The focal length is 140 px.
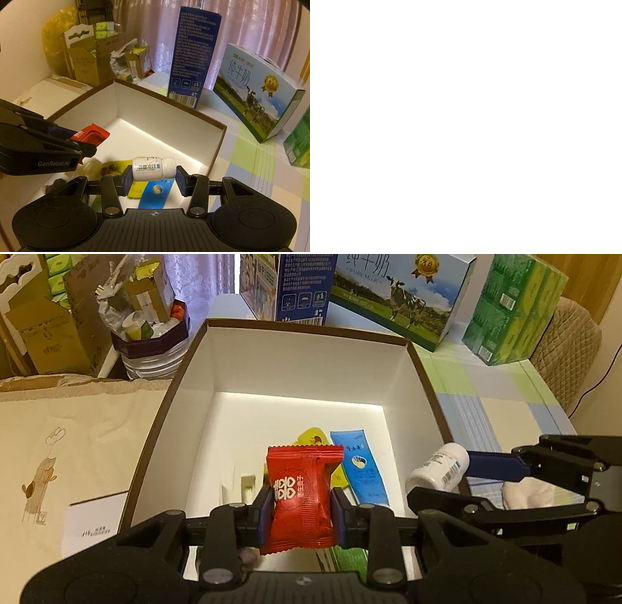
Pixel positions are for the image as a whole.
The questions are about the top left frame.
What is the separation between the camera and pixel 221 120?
40.4cm

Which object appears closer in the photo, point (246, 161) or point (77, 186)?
point (77, 186)

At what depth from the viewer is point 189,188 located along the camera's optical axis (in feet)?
0.312

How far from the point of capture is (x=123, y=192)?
3.70 inches

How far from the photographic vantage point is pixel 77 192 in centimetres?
6.8

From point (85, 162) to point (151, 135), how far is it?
16.2 cm

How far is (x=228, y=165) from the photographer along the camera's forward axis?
30.0 cm

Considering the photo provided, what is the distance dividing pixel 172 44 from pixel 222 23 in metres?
0.551

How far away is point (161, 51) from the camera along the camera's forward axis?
133.9 centimetres

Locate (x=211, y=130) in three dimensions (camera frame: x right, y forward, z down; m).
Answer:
(0.096, 0.233, -0.006)

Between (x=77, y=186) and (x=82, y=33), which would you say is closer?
(x=77, y=186)

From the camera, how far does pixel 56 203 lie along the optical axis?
53 millimetres

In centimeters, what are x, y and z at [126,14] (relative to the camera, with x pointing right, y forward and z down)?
(-31.0, 118.2, -132.8)

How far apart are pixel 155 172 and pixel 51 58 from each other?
1583 mm

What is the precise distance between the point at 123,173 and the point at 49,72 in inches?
63.30

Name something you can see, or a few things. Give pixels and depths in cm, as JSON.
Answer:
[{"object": "checked tablecloth", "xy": [252, 164], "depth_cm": 30.3}, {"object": "white pill bottle", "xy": [154, 168], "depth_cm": 13.2}]

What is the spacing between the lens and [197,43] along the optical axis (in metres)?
0.267
